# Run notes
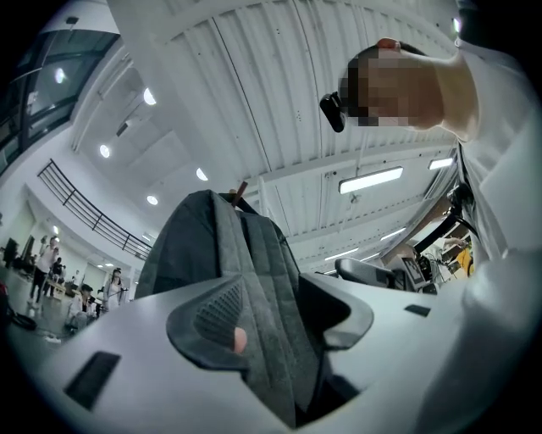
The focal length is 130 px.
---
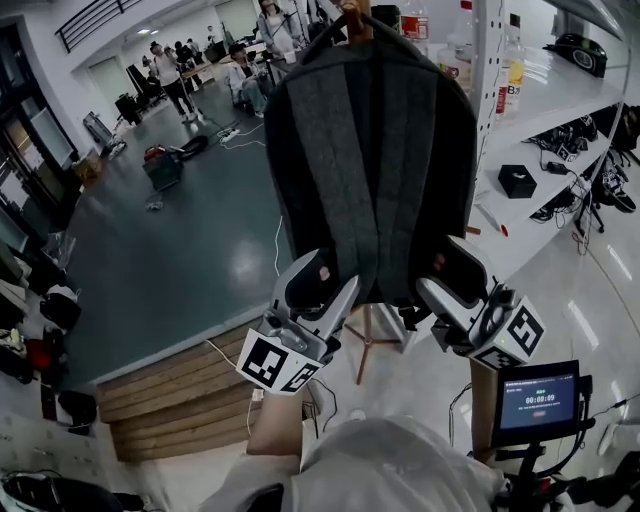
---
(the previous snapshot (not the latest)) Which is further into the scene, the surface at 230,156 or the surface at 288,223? The surface at 288,223 is further.
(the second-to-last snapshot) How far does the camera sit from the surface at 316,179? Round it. Approximately 1.9 m.
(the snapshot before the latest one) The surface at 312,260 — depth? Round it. Somewhere near 4.6 m.
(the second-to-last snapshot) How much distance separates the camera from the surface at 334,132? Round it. Depth: 1.3 m.
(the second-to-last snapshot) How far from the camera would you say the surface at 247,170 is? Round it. 1.6 m, roughly.
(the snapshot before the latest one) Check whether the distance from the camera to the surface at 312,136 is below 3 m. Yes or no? yes
